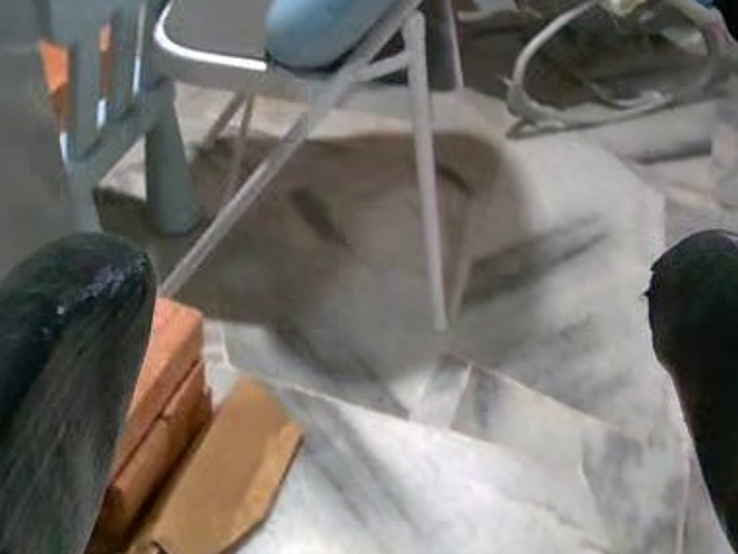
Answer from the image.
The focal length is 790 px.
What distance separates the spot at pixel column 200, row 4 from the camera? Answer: It's roughly 38.4 inches from the lens.
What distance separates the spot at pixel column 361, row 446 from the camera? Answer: It's roughly 40.4 inches from the lens.
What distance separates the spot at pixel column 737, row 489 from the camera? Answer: It's roughly 3.5 inches from the lens.
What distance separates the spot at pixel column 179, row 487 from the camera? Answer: It's roughly 34.1 inches from the lens.
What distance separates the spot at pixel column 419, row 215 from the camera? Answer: It's roughly 53.6 inches from the lens.
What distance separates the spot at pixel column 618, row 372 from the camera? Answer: It's roughly 46.0 inches from the lens.
